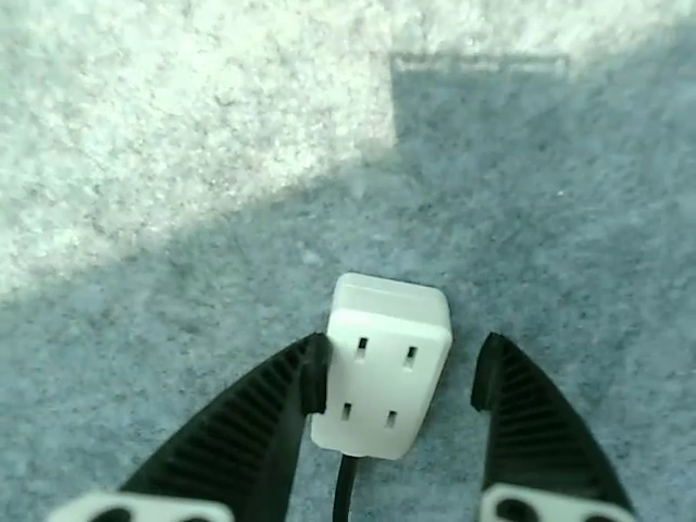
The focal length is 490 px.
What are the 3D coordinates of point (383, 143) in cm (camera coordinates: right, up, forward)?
(0.5, 2.7, 11.1)

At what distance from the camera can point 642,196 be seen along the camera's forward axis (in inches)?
4.67

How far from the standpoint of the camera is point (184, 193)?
11.6 cm

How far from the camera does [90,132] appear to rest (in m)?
0.109

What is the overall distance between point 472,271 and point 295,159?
0.054 meters

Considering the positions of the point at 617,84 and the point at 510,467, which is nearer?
the point at 510,467

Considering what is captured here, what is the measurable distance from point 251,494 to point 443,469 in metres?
0.108

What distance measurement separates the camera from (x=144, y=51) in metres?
0.101

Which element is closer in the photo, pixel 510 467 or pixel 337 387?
pixel 510 467

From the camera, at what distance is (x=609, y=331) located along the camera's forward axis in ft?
0.456

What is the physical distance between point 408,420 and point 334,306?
0.039 m

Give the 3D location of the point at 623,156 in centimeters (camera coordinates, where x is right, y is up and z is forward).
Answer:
(6.1, 2.4, 11.4)

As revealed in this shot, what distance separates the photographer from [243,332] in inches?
5.42

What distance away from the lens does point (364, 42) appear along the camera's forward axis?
0.330 feet

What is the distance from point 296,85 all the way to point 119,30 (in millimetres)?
36

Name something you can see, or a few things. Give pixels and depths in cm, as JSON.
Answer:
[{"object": "white outlet socket", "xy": [387, 326], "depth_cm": 11.3}]

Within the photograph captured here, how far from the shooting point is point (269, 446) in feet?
0.288

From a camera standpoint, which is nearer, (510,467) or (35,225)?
(510,467)
